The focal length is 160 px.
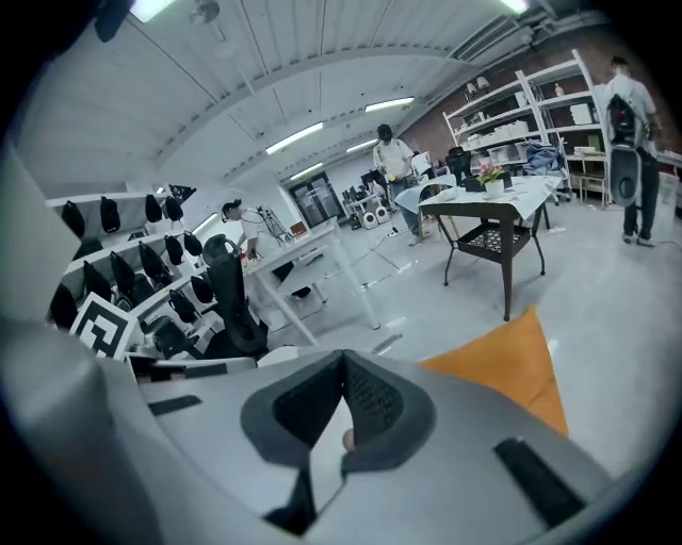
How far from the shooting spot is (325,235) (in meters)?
0.860

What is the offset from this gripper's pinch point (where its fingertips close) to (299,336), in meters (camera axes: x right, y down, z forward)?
(-0.437, 0.587, 1.404)

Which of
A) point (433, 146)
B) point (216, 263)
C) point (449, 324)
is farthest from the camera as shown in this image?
point (433, 146)

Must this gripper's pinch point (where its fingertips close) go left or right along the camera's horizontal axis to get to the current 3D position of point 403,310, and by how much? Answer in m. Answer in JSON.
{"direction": "right", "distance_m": 0.461}

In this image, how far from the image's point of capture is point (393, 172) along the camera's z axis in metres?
1.873

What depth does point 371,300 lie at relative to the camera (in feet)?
4.919

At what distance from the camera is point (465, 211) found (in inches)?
25.62

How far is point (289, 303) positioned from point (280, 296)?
133.4 centimetres

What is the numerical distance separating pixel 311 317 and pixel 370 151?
18.992ft

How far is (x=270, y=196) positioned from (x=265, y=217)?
3325 millimetres

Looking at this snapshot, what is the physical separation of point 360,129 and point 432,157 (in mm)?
2321

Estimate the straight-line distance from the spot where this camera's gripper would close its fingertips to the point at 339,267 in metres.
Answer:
0.855

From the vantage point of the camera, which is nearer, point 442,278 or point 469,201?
point 469,201

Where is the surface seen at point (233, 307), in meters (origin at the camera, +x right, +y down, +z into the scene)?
(-0.698, 0.218, 0.891)

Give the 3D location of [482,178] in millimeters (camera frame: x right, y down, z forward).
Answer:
(635, -437, 547)

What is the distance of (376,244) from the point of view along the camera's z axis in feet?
9.236

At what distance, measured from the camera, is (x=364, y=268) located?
2.176 meters

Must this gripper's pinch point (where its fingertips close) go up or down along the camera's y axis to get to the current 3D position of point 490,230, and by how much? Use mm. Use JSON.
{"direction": "up", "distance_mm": 361}

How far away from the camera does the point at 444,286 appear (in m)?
1.177

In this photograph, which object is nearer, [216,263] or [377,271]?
[216,263]

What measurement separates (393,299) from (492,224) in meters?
1.010

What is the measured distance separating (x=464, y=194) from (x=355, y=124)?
4.604 meters

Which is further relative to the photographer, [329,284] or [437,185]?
[329,284]

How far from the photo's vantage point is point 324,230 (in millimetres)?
840

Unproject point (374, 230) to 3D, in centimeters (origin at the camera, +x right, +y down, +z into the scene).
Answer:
(72.3, -102.2, 380.6)

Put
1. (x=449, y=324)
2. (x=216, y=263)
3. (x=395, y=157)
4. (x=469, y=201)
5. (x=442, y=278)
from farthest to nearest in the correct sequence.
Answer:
(x=395, y=157), (x=442, y=278), (x=449, y=324), (x=216, y=263), (x=469, y=201)

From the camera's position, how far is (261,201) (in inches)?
171.51
